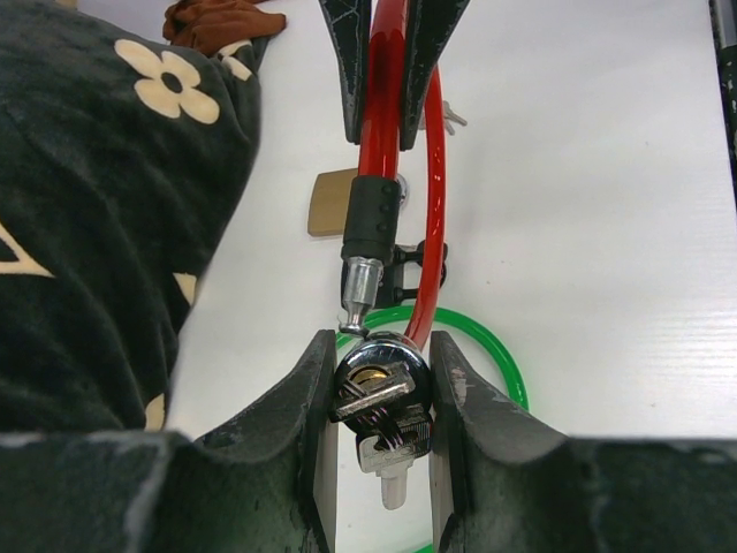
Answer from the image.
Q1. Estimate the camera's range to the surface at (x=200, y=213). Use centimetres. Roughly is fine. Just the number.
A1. 53

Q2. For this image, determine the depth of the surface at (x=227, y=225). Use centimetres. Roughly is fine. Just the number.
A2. 56

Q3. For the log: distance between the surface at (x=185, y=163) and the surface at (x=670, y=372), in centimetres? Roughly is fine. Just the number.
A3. 47

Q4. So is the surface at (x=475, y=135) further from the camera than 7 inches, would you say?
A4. yes

